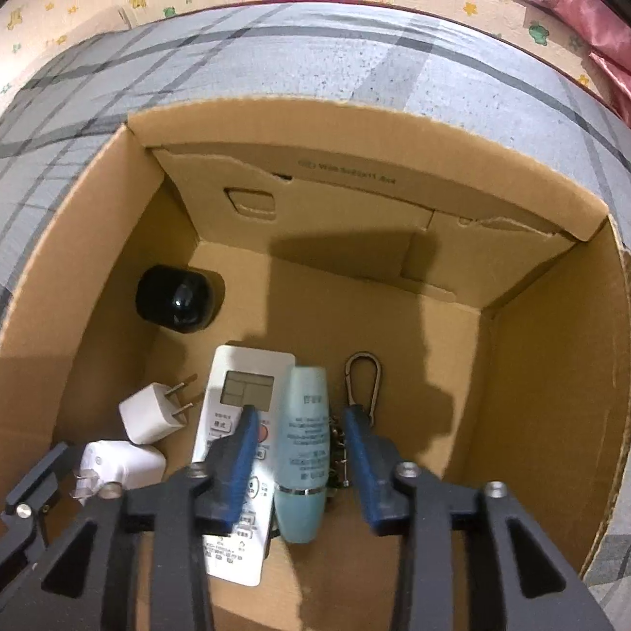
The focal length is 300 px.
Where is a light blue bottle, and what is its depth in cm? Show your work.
Location: (304, 432)
Edges: (276, 454), (329, 455)
Size in pixels = √((329 - 276)² + (455 - 454)²) = 53 px
Physical size ≈ 2.4 cm
Distance from the camera = focal length × physical size / size in pixels = 300 × 2.4 / 53 = 13.6 cm
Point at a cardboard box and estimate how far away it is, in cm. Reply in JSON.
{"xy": [428, 248], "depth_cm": 13.2}
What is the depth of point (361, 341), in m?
0.170
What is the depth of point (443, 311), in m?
0.170
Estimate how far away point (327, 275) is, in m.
0.183
